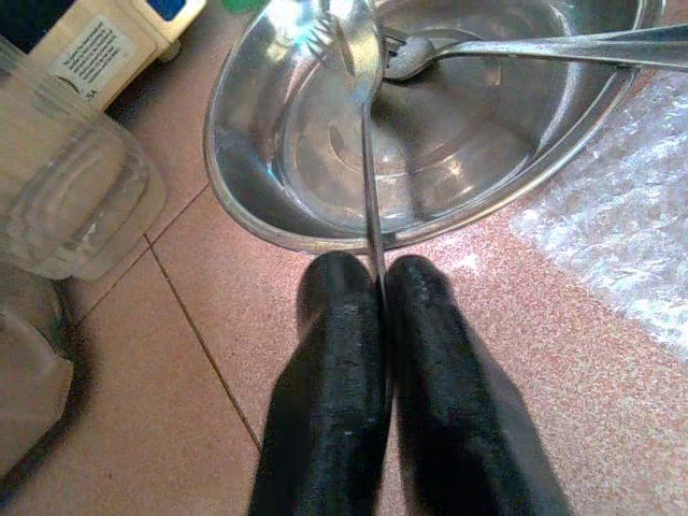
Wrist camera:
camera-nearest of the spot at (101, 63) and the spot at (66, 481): the spot at (66, 481)
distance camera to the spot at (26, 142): 21 cm
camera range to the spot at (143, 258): 23 cm
